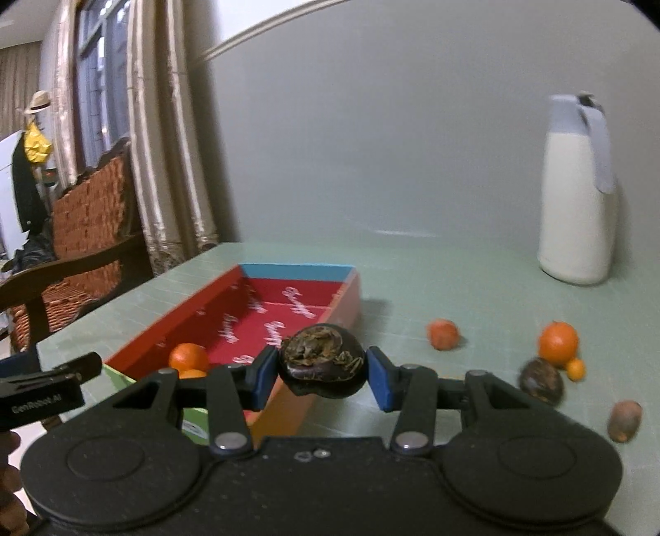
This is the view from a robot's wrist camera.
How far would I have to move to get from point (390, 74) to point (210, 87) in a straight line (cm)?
50.8 centimeters

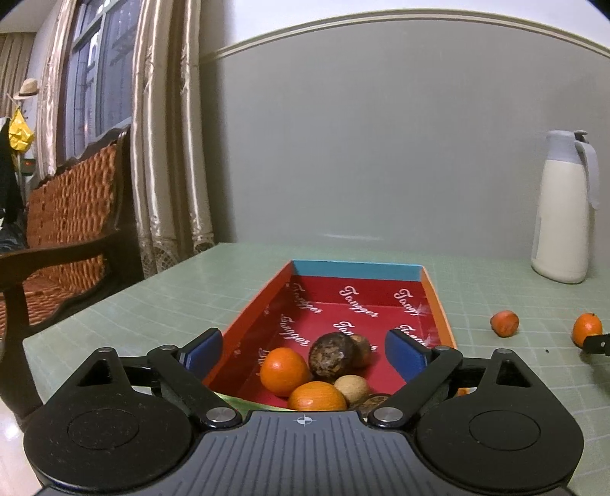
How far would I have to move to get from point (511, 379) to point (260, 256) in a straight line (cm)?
53.7 centimeters

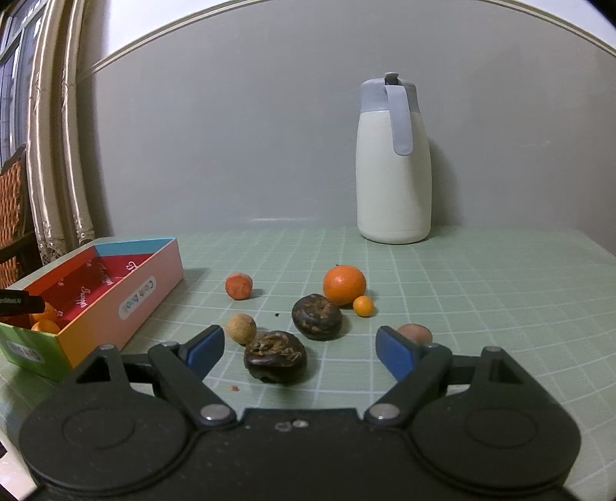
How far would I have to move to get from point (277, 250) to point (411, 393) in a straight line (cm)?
40.7 centimeters

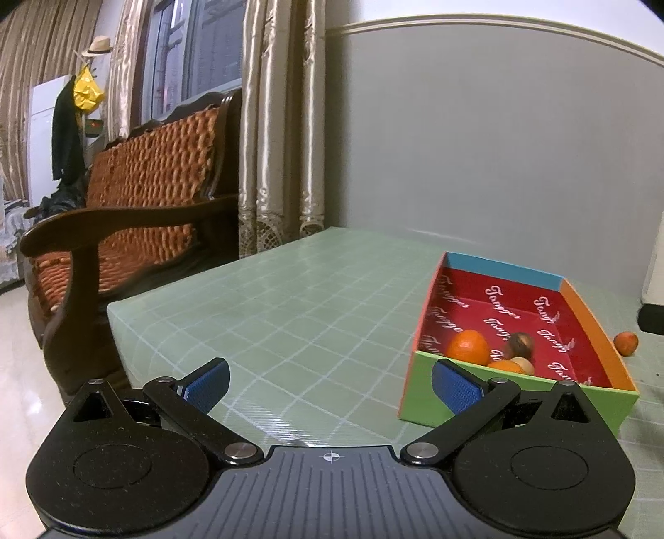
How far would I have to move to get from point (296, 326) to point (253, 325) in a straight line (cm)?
4.3 centimeters

